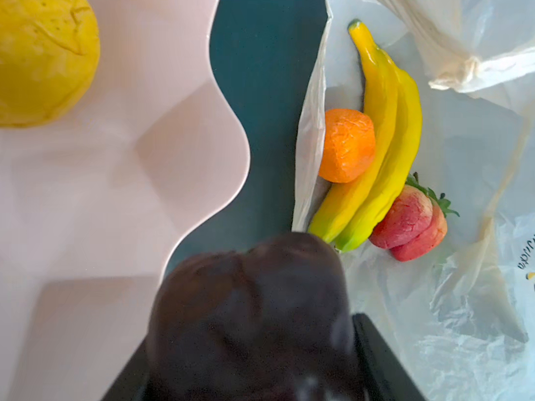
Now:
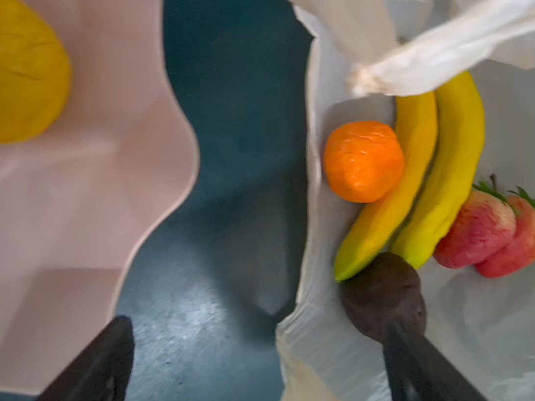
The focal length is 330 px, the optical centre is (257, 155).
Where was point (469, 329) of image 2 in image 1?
[392, 296]
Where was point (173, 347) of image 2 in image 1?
hidden
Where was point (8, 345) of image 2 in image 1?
[20, 379]
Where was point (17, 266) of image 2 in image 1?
[9, 280]
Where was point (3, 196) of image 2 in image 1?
out of view
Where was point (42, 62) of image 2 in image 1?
[85, 32]
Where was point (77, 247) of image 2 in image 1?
[92, 252]
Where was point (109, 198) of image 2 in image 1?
[130, 195]
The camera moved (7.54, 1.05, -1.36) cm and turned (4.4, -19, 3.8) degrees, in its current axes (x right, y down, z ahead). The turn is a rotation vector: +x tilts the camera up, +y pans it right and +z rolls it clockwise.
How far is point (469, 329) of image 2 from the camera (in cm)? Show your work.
In image 1: (392, 296)
Lens distortion: small, but non-square pixels can throw off triangulation
Estimated depth ≈ 29.1 cm
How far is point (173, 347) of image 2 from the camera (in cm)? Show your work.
In image 1: hidden, so can't triangulate
Estimated depth ≈ 22.3 cm
